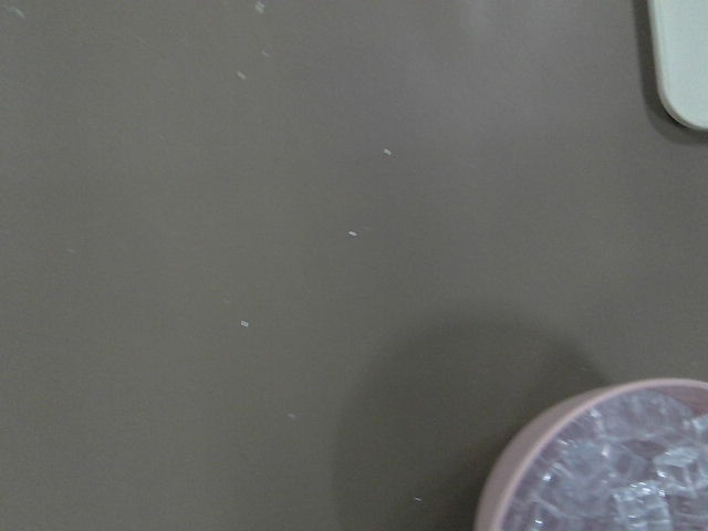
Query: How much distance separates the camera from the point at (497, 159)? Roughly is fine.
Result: Around 0.36 m.
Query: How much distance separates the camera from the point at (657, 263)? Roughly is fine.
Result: Around 0.36 m.
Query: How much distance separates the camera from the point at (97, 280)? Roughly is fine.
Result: Around 0.31 m.
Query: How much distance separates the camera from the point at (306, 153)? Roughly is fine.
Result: Around 0.34 m.
